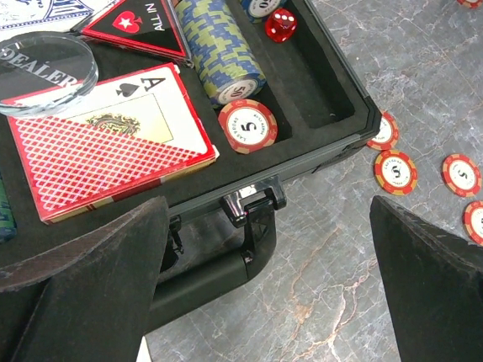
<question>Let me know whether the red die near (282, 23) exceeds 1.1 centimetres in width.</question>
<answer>yes</answer>
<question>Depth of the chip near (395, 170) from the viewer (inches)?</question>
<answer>12.0 inches</answer>
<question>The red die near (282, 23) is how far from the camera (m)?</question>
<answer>0.270 metres</answer>
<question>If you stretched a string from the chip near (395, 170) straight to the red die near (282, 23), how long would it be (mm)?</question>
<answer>150 millimetres</answer>
